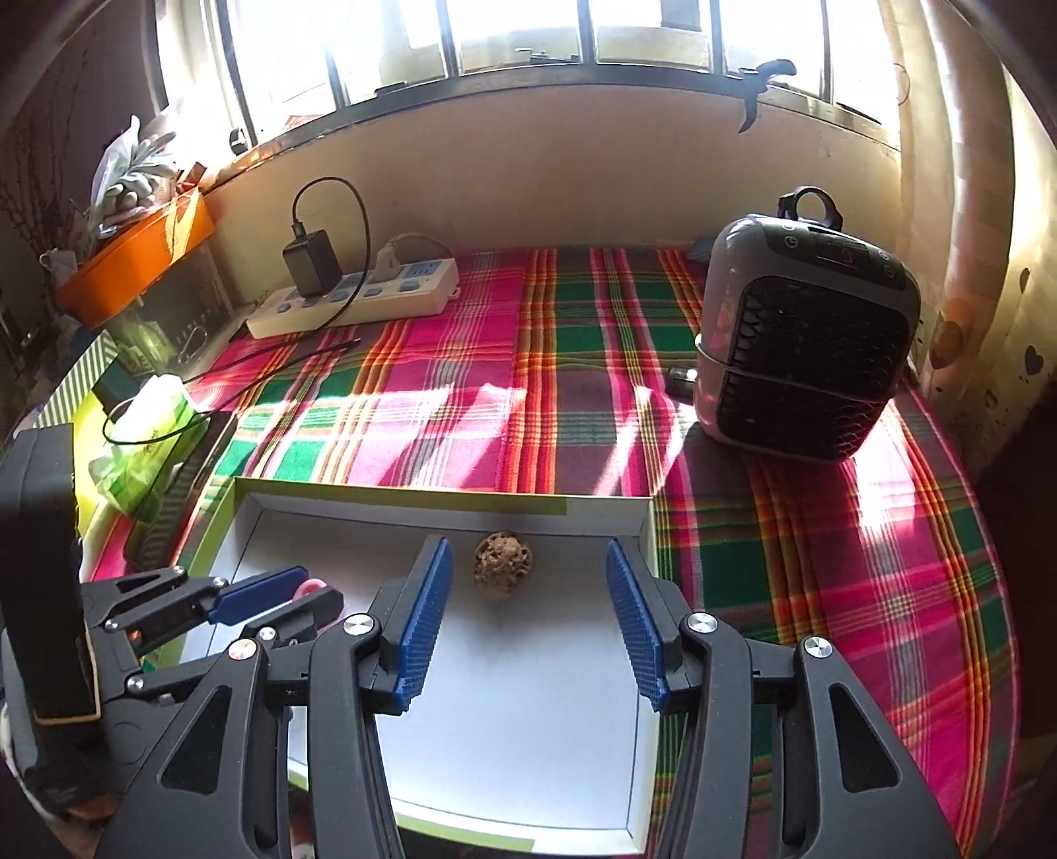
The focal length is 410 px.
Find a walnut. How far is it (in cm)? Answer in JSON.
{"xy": [501, 559], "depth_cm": 16.4}
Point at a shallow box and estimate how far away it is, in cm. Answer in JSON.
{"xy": [526, 744], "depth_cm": 13.6}
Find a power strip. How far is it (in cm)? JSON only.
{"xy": [423, 287], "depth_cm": 34.8}
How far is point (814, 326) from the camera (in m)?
0.144
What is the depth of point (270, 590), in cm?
15.7
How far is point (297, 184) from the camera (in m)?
0.368
